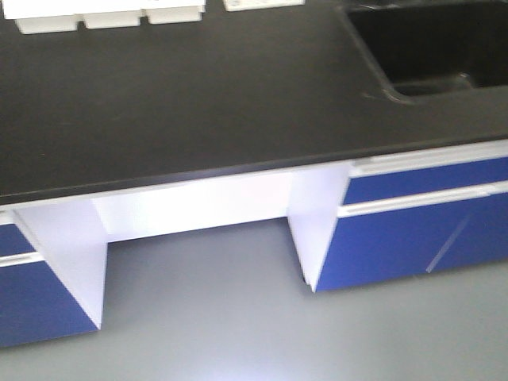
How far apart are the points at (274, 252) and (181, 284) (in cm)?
36.0
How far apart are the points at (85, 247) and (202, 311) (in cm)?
46.3
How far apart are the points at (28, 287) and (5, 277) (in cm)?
6.5
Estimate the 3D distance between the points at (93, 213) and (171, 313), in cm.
42.6
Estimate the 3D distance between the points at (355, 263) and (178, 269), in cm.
65.9
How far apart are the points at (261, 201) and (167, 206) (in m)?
0.327
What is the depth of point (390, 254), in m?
1.082
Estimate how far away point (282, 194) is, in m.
1.371
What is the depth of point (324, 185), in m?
1.073
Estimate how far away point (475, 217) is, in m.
0.992
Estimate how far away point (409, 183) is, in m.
0.845
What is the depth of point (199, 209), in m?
1.372
